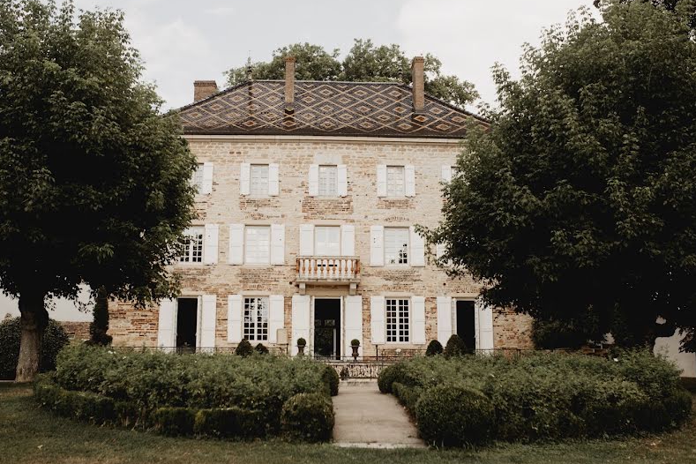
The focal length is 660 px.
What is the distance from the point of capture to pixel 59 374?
11150 millimetres

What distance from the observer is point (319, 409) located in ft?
28.6

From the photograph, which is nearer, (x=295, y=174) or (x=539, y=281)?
(x=539, y=281)

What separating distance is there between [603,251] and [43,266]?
11.3m

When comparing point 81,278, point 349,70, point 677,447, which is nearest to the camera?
point 677,447

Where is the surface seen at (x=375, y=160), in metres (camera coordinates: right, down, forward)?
(1.00, -2.60, 23.96)

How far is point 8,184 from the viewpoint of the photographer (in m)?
12.2

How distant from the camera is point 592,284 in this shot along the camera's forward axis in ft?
45.3

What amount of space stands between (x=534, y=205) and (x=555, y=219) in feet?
2.22

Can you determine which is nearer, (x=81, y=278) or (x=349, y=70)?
(x=81, y=278)

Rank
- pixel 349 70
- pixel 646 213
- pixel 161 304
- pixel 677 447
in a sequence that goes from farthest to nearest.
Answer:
1. pixel 349 70
2. pixel 161 304
3. pixel 646 213
4. pixel 677 447

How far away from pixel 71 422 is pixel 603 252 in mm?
9769

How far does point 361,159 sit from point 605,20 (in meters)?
11.0

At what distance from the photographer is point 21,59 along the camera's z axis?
13.0 meters

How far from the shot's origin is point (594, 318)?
14.2 metres

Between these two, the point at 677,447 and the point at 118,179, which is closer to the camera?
the point at 677,447

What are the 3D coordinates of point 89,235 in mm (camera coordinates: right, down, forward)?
(-5364, 81, 13543)

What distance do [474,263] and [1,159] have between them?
991cm

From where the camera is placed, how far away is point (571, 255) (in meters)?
12.8

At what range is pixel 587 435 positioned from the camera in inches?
359

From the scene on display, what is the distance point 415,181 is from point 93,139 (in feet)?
43.9

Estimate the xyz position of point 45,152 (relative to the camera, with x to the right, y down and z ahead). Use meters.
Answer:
(-6.05, -1.60, 13.02)

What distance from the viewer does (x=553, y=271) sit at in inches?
526
